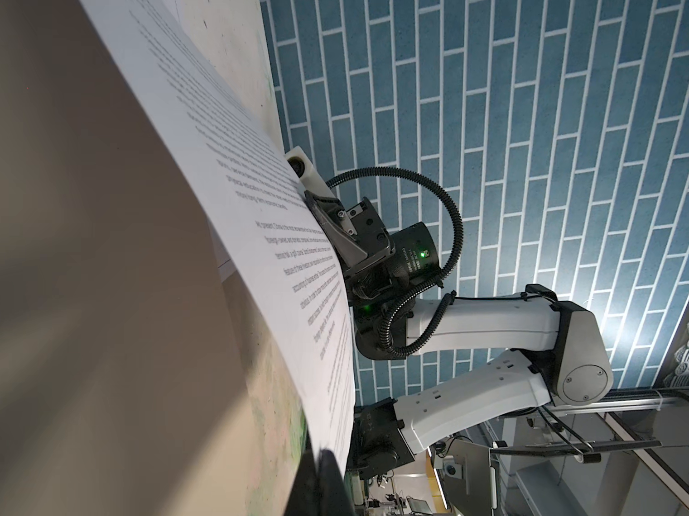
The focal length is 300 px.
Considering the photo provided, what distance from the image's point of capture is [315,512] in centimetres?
6.3

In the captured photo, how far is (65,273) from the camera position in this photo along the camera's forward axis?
0.282 feet

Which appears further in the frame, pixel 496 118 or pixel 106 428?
pixel 496 118

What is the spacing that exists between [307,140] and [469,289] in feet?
1.510

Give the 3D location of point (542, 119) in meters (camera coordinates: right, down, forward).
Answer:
(0.352, -0.229, 0.607)

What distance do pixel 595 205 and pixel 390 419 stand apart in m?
0.565

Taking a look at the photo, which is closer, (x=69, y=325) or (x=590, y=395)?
(x=69, y=325)

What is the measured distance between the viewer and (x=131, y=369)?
0.349 ft

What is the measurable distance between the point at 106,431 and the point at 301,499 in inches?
2.92

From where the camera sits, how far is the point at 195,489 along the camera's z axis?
0.136m

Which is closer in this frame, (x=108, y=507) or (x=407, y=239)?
(x=108, y=507)

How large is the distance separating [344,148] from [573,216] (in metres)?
0.470

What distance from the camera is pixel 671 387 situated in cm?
78.6

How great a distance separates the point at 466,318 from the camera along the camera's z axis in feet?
1.200

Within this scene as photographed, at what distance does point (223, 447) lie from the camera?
171mm

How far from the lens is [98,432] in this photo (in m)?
0.087

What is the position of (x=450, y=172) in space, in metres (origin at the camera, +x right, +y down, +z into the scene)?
(0.203, -0.153, 0.632)
